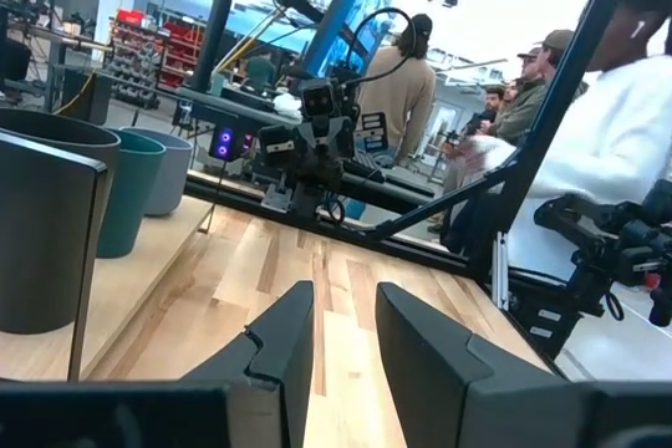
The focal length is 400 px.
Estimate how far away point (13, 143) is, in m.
0.200
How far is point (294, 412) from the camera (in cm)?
7.2
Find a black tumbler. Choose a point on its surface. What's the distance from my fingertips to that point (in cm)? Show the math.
Where the fingertips would meet: at (347, 298), depth ≈ 11.0 cm
Black tumbler: at (34, 198), depth ≈ 22.8 cm
Forward = object depth - fingertip depth = 22.8 - 11.0 = 11.8 cm
Right of the fingertips ≈ -16.8 cm
Down from the fingertips ≈ -3.6 cm
Total distance = √(forward² + right² + down²) = √(11.8² + (-16.8)² + (-3.6)²) = 20.8 cm
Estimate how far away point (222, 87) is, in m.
1.209
